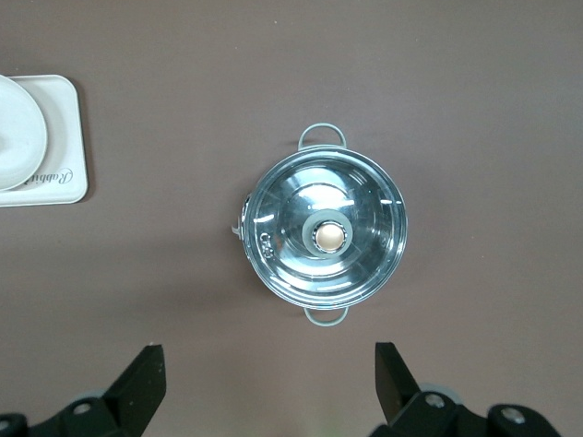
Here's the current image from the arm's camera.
depth of the surface at <541, 12> = 61.9 cm
the surface at <458, 227> range from camera = 66.0 cm
the surface at <263, 199> → the surface at <373, 188> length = 17.0 cm
measured depth of the surface at <373, 188> = 55.2 cm
the surface at <546, 94> distance from lens = 63.5 cm
depth at the surface at <318, 15> = 61.5 cm
sensor-to-surface at <263, 199> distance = 54.6 cm
point-to-point distance the surface at <541, 12>–the surface at <81, 255> = 93.1 cm
